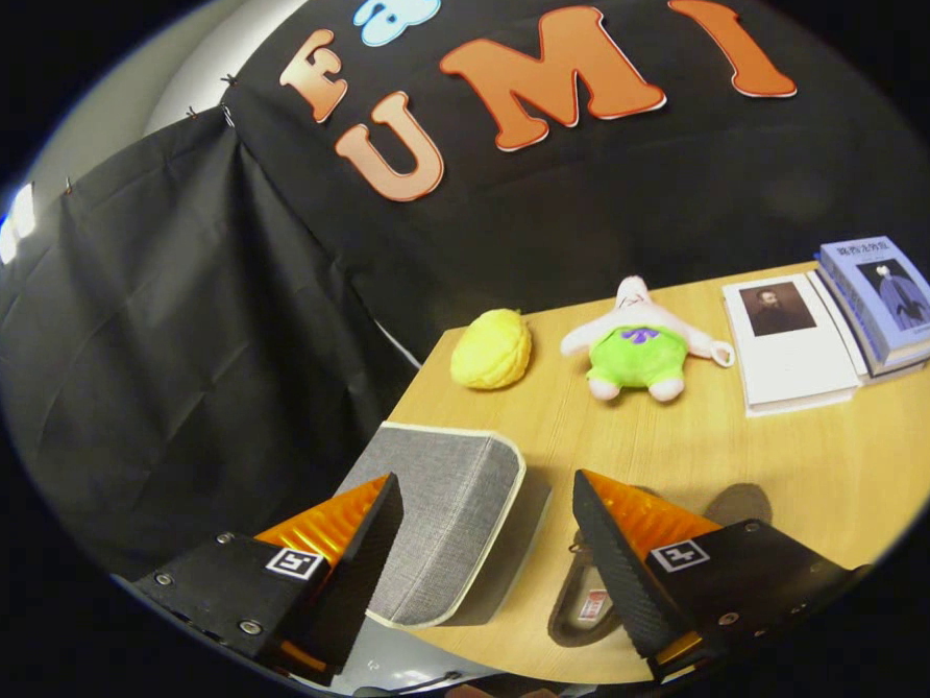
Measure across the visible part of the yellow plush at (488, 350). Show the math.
Actual size ≈ 14.8 cm
Edge pixels: (454, 350), (532, 350)
Apparent size = 532 − 454 = 78 px
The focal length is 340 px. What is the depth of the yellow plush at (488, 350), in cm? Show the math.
Distance from the camera = focal length × actual size / apparent size = 340 × 14.8 / 78 = 64.5 cm
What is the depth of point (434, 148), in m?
0.678
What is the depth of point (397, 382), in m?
1.183
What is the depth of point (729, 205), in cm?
50.3
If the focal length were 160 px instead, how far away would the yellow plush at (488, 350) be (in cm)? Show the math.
Distance from the camera = focal length × actual size / apparent size = 160 × 14.8 / 78 = 30.4 cm
